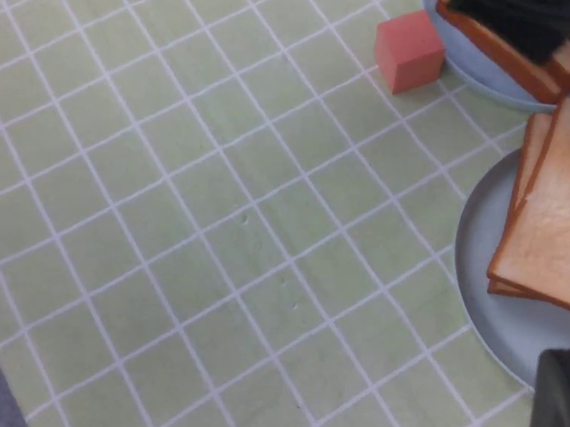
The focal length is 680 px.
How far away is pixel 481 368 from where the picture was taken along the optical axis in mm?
400

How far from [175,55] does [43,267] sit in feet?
0.597

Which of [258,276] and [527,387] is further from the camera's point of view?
[258,276]

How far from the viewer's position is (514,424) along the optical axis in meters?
0.385

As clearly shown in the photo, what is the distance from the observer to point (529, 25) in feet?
1.341

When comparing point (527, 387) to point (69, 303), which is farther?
point (69, 303)

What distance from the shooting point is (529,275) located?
380 mm

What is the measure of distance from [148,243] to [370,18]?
23.8 cm

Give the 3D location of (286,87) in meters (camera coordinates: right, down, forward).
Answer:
(0.001, -0.091, 0.495)

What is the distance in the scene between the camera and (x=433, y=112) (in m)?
0.478

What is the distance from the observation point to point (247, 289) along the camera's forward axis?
0.430 m

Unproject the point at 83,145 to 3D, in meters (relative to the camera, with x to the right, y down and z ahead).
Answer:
(-0.140, -0.047, 0.484)

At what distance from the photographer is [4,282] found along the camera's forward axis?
1.455ft

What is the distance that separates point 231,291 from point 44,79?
0.721 feet

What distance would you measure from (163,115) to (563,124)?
26.8cm

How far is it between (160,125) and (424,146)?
0.186m

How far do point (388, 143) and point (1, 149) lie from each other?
0.881 ft

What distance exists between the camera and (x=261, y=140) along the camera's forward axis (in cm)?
47.7

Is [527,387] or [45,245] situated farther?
[45,245]

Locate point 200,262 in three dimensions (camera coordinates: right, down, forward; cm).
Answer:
(-5.4, 3.2, 44.1)

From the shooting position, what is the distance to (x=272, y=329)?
1.372 feet
